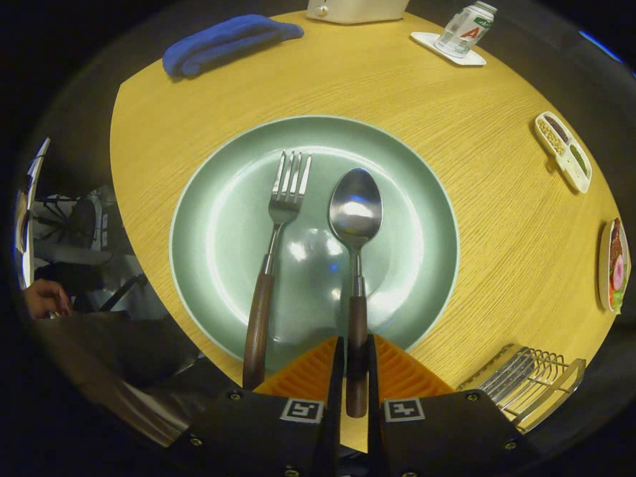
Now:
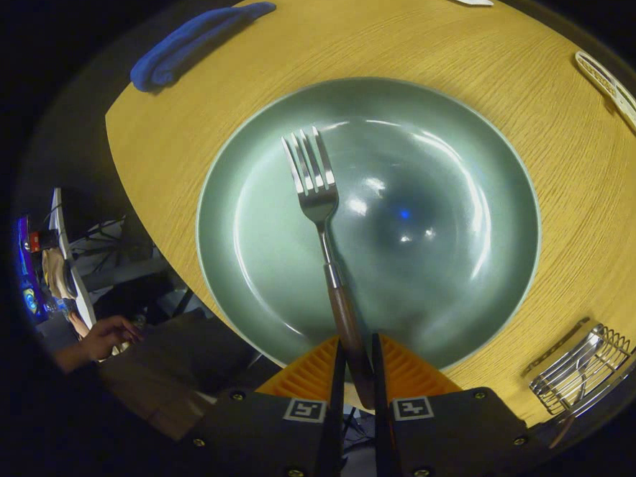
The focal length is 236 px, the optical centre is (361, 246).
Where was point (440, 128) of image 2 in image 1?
[394, 170]
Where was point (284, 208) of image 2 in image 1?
[255, 211]
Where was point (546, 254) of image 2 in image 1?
[469, 282]
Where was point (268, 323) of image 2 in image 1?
[212, 311]
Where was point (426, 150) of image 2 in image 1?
[383, 184]
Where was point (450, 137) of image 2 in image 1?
[400, 178]
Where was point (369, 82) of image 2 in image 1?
[352, 125]
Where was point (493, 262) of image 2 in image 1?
[419, 284]
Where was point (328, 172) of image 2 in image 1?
[302, 185]
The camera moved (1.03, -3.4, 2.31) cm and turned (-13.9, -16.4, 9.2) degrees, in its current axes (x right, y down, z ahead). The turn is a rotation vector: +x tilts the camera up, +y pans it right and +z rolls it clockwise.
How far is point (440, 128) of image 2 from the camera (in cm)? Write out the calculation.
In image 1: (394, 170)
Lens distortion: too large to triangulate
Depth by eye ≈ 12.2 cm
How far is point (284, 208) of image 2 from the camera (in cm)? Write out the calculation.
In image 1: (255, 211)
Lens distortion: too large to triangulate
Depth by eye ≈ 14.3 cm
